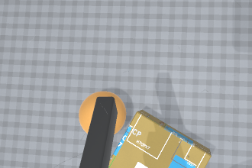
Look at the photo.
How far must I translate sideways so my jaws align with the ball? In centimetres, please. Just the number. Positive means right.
-7.2

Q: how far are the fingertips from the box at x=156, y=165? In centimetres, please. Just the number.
9.6

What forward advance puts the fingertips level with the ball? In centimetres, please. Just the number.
4.1

